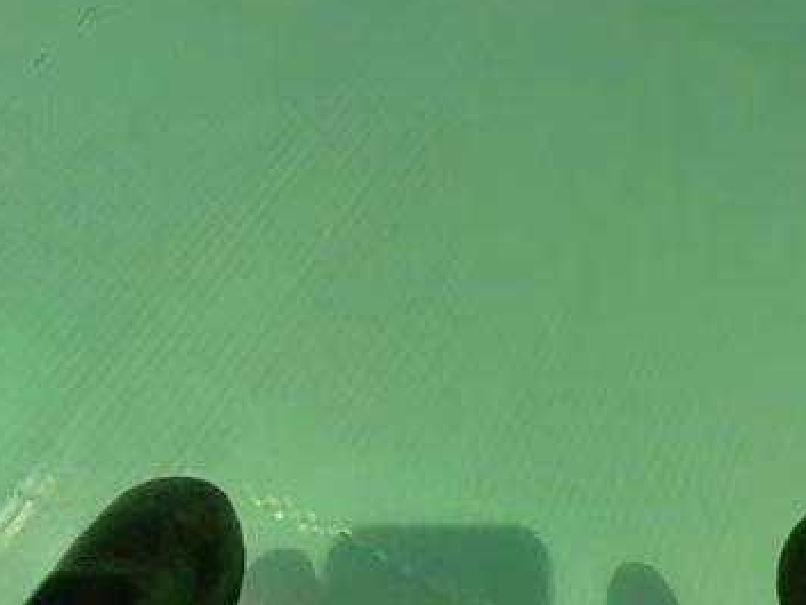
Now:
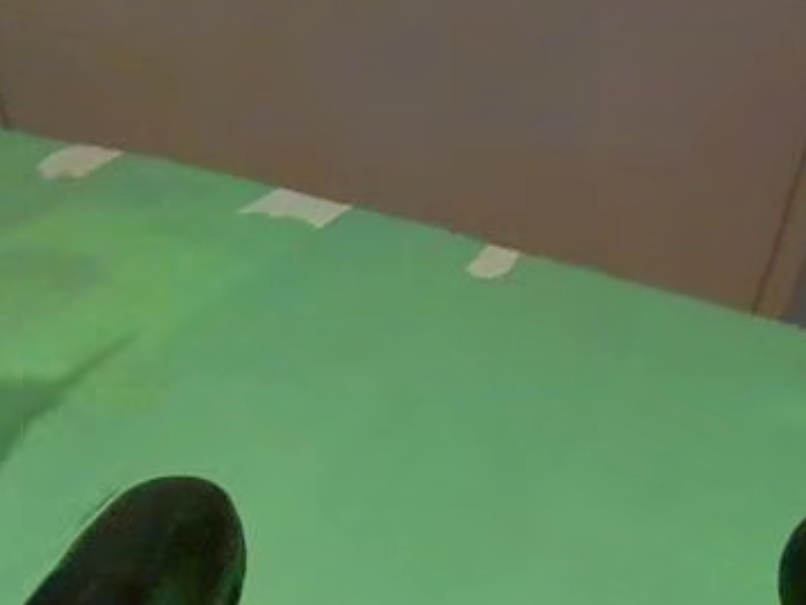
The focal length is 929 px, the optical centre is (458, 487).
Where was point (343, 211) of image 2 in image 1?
out of view
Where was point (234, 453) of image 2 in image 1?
out of view
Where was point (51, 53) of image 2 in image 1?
out of view
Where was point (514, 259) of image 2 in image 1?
out of view
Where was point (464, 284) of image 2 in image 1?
out of view
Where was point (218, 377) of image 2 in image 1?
out of view
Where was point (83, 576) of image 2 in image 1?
on the gripper
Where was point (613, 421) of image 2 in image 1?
out of view
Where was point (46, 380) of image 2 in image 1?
out of view
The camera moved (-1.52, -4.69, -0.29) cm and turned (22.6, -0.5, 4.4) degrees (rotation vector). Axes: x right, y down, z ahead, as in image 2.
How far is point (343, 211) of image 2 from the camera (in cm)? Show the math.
In image 1: out of view, so can't triangulate
Depth by eye ≈ 54.1 cm
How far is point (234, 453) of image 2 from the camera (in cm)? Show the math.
In image 1: out of view, so can't triangulate
Depth by eye ≈ 36.3 cm
